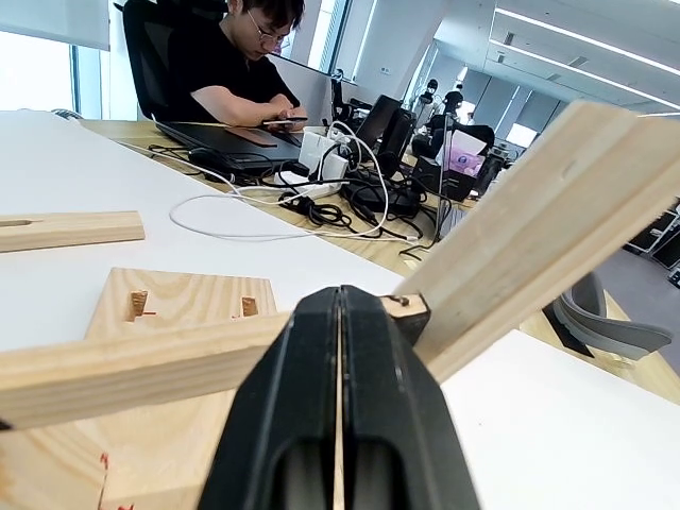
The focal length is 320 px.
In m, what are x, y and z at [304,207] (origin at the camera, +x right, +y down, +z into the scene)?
(-0.064, -0.121, 0.590)

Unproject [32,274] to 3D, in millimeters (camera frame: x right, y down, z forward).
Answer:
(-262, 1, 274)

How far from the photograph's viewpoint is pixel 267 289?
29.0cm

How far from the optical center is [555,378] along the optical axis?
39.0 centimetres

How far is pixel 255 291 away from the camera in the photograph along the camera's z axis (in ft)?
0.921

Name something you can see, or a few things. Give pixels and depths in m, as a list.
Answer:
- bar (128, 366): 0.083 m

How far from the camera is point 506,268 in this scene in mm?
99

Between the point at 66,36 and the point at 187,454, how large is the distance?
1.954 meters

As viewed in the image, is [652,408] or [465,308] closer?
[465,308]

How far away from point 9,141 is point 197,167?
0.846ft

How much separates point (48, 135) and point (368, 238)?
21.88 inches

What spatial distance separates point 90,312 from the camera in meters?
0.260

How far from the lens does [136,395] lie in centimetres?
9.0

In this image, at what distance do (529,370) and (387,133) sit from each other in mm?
948

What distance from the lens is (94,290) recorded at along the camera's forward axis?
0.919 feet

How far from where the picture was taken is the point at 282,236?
0.477 m

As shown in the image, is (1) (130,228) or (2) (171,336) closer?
(2) (171,336)
